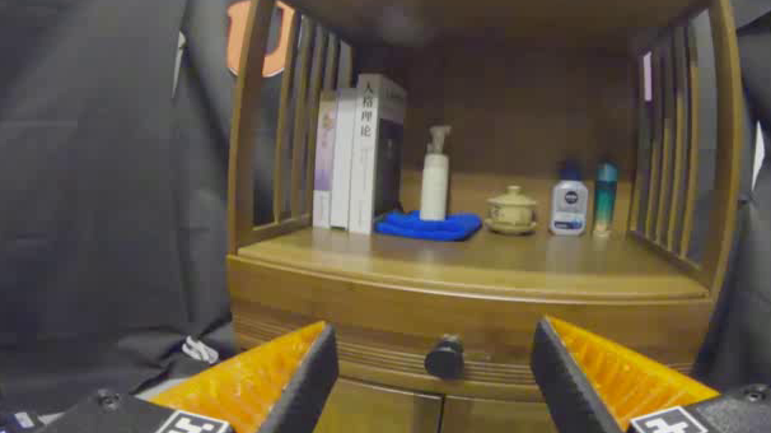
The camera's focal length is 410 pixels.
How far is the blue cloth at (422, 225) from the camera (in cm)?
61.7
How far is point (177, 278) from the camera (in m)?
1.01
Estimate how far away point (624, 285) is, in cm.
37.4
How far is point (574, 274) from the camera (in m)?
0.42
